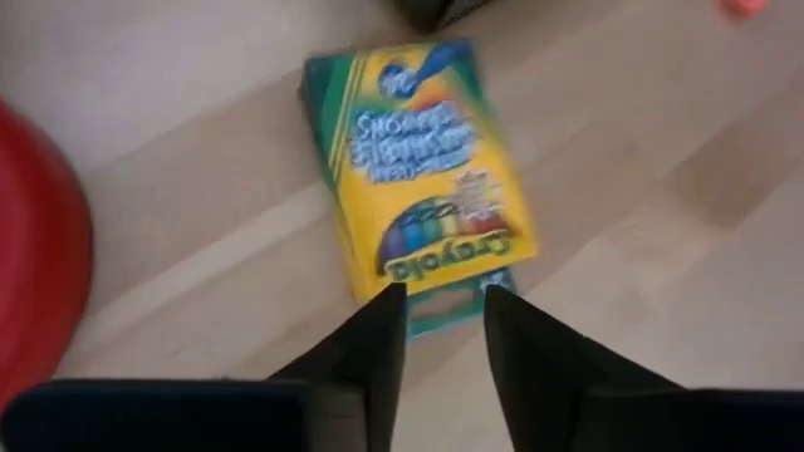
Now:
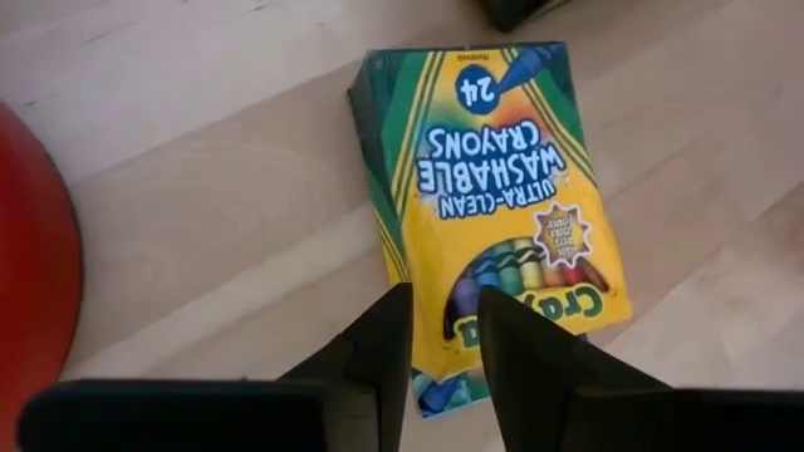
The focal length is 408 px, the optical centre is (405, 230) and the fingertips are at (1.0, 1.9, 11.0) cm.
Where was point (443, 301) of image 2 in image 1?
[375, 248]
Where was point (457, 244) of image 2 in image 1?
[385, 203]
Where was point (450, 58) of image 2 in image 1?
[373, 58]
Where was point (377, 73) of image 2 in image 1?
[313, 76]
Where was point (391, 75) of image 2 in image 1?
[324, 77]
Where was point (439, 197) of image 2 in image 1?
[367, 168]
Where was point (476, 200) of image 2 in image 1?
[399, 169]
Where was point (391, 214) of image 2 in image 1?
[331, 183]
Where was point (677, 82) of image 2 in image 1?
[585, 67]
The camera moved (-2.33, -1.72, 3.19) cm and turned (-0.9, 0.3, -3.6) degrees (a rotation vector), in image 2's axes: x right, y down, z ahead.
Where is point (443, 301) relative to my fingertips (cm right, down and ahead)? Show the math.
Match in image 1: (375, 248)
Lens distortion: small
With the camera's turn undone = (375, 248) rotated by (0.9, -0.3, 3.6) degrees = (372, 240)
Shift in x = 372 − 443 = -71 px
Pixels from centre = 372 − 405 = -33 px
Depth = (focal length × move right − pixels from centre × move ahead) ÷ shift = (408 × (-2.33) − (-33) × 3.19) ÷ (-71) = (-950.64 − (-105.27)) ÷ (-71) = -845.37 ÷ (-71) = 11.9 cm
Right of the camera = (x − centre x) × depth ÷ focal length = (443 − 405) × 11.9 ÷ 408 = 1.1 cm
Down from the camera = (y − centre y) × depth ÷ focal length = (301 − 230) × 11.9 ÷ 408 = 2.1 cm
Offset = (right, down, depth) − fingertips = (1.1, 2.1, 11.9) − (1.0, 1.9, 11.0) = (0.1, 0.2, 0.9) cm
Between the fingers? maybe
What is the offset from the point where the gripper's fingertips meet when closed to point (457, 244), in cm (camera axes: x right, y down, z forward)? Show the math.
Match in image 1: (385, 203)
Lens distortion: small
With the camera's turn undone = (385, 203) rotated by (0.9, -0.3, 3.6) degrees = (385, 195)
Shift in x = 385 − 457 = -72 px
Pixels from centre = 385 − 405 = -20 px
Depth = (focal length × move right − pixels from centre × move ahead) ÷ shift = (408 × (-2.33) − (-20) × 3.19) ÷ (-72) = (-950.64 − (-63.8)) ÷ (-72) = -886.84 ÷ (-72) = 12.3 cm
Right of the camera = (x − centre x) × depth ÷ focal length = (457 − 405) × 12.3 ÷ 408 = 1.6 cm
Down from the camera = (y − centre y) × depth ÷ focal length = (244 − 230) × 12.3 ÷ 408 = 0.4 cm
Offset = (right, down, depth) − fingertips = (1.6, 0.4, 12.3) − (1.0, 1.9, 11.0) = (0.6, -1.5, 1.3) cm
Between the fingers? no
